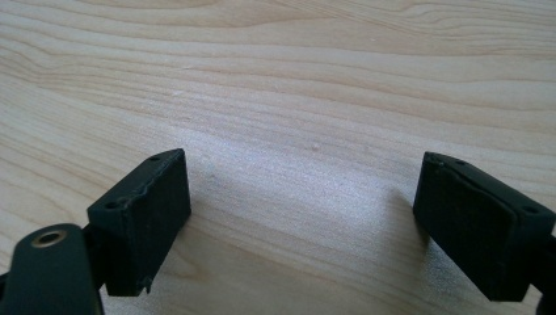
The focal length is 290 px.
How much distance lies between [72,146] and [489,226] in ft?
0.457

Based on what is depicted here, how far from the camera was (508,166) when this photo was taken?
0.109 metres

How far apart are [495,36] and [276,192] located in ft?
0.451

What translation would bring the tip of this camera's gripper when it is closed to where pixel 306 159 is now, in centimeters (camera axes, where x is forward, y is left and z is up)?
(-0.3, -0.2, 0.6)

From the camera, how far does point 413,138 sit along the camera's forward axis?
11.4cm

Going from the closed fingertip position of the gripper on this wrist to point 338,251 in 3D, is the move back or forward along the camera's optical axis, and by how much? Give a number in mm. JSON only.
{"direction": "back", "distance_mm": 18}

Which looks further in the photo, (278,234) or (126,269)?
(278,234)

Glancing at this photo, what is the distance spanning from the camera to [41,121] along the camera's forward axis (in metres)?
0.118

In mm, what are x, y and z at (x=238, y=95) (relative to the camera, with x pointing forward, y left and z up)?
(124, 17, 27)

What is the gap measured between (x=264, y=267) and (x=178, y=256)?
28mm

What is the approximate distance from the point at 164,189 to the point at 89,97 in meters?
0.079

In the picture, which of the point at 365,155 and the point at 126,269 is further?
the point at 365,155

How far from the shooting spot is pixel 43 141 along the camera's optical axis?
11.3 centimetres

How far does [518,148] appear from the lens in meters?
0.112

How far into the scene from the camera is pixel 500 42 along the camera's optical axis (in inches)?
5.50

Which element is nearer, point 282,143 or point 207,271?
point 207,271

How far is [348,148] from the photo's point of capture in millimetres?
112

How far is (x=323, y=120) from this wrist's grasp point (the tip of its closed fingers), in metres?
0.025

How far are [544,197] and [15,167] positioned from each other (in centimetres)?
19.8

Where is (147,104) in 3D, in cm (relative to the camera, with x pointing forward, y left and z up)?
(12.2, 5.6, 2.3)

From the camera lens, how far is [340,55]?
0.135 m

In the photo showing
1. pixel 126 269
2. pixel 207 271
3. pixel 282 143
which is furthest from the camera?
pixel 282 143

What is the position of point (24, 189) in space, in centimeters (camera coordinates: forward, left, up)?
(10.4, 9.3, -1.2)

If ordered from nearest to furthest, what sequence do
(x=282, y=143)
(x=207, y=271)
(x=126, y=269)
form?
(x=126, y=269) < (x=207, y=271) < (x=282, y=143)

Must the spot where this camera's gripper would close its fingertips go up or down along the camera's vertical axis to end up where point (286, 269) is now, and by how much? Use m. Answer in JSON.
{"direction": "down", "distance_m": 0.030}

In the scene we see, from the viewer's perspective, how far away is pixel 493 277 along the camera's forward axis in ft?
0.206
